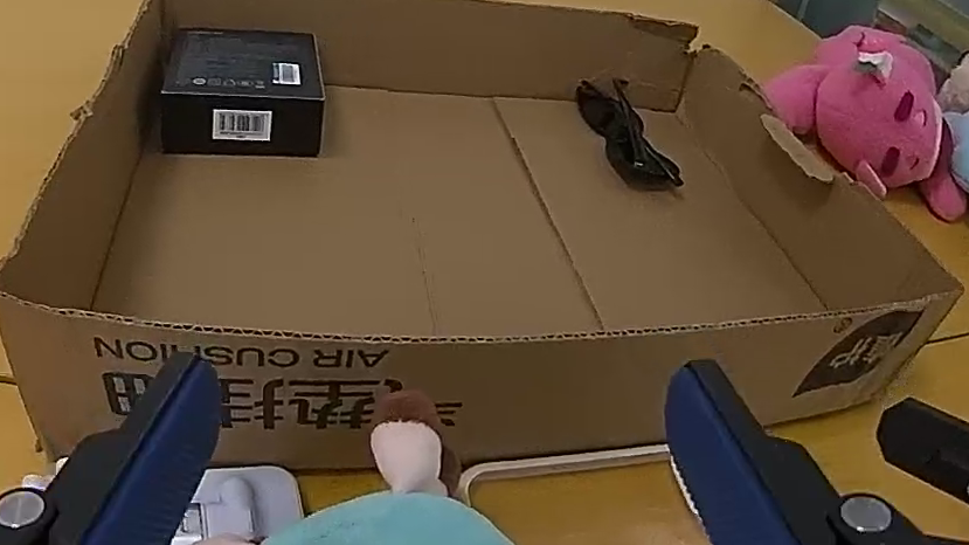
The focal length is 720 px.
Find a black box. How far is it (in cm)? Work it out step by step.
Location: (237, 92)
Edges: (162, 90), (324, 94)
Apparent size = sqrt((324 - 162)^2 + (94 - 90)^2) = 162 px
Real size ≈ 9.7 cm
Distance = focal length * real size / apparent size = 720 * 9.7 / 162 = 43.1 cm
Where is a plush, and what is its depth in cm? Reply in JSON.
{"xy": [860, 92], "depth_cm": 53.9}
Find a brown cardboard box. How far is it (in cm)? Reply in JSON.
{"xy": [458, 246], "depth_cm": 39.4}
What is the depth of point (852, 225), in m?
0.39
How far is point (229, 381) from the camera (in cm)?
21.9
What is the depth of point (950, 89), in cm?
68.1
